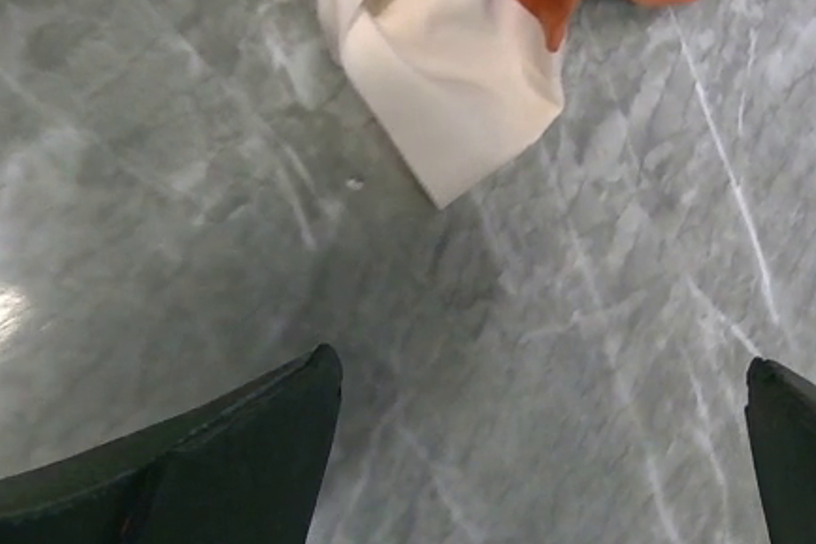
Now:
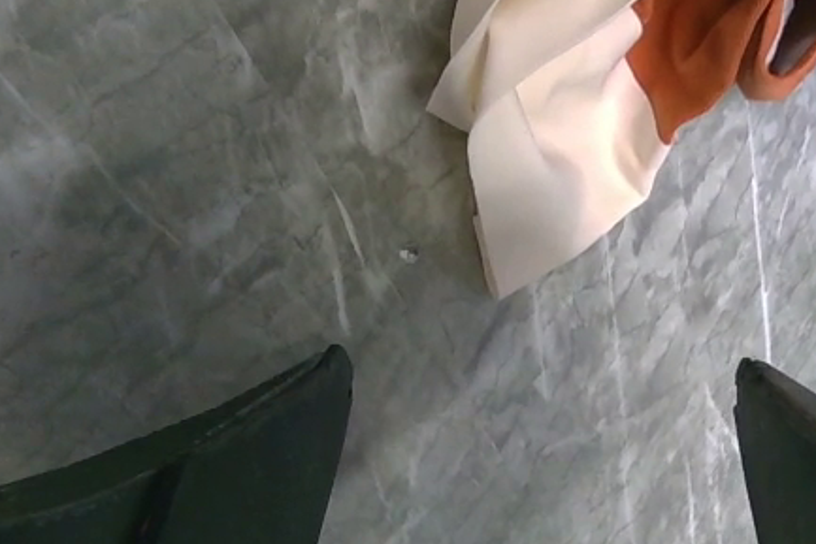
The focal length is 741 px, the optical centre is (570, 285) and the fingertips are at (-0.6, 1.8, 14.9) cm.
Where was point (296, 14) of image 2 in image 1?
[226, 14]
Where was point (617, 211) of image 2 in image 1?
[540, 124]
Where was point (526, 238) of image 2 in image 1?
[445, 152]
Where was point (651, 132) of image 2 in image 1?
[543, 47]
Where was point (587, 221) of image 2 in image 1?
[510, 135]
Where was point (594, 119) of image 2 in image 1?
[497, 48]
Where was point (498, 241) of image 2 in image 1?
[418, 158]
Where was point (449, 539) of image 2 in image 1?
[441, 415]
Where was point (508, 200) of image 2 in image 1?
[411, 121]
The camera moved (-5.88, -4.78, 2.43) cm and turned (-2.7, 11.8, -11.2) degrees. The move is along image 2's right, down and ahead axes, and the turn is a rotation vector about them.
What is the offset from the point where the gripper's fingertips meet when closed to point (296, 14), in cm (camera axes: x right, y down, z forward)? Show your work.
Same point in image 1: (226, 14)
Lens distortion: small
Without the rotation = (226, 14) rotated by (2.7, -11.8, 11.2) degrees = (84, -150)
Shift in x = 84 - 296 = -212 px
Pixels from centre = 84 - 570 = -486 px
Depth = (focal length × move right - pixels from centre × move ahead) / shift = (741 × (-5.88) - (-486) × 2.43) / (-212) = (-4357.08 - (-1180.98)) / (-212) = -3176.1 / (-212) = 15.0 cm
Right of the camera = (x - centre x) × depth / focal length = (296 - 570) × 15.0 / 741 = -5.5 cm
Down from the camera = (y - centre y) × depth / focal length = (14 - 285) × 15.0 / 741 = -5.5 cm
Offset = (right, down, depth) - fingertips = (-5.5, -5.5, 15.0) - (-0.6, 1.8, 14.9) = (-4.9, -7.3, 0.1) cm
Between the fingers? no
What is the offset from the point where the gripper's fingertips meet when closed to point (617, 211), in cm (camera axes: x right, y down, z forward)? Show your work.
Same point in image 1: (540, 124)
Lens distortion: small
Without the rotation = (540, 124) rotated by (2.7, -11.8, 11.2) degrees = (420, 64)
Shift in x = 420 - 617 = -197 px
Pixels from centre = 420 - 570 = -150 px
Depth = (focal length × move right - pixels from centre × move ahead) / shift = (741 × (-5.88) - (-150) × 2.43) / (-197) = (-4357.08 - (-364.5)) / (-197) = -3992.58 / (-197) = 20.3 cm
Right of the camera = (x - centre x) × depth / focal length = (617 - 570) × 20.3 / 741 = 1.3 cm
Down from the camera = (y - centre y) × depth / focal length = (211 - 285) × 20.3 / 741 = -2.0 cm
Offset = (right, down, depth) - fingertips = (1.3, -2.0, 20.3) - (-0.6, 1.8, 14.9) = (1.9, -3.8, 5.4) cm
Between the fingers? no
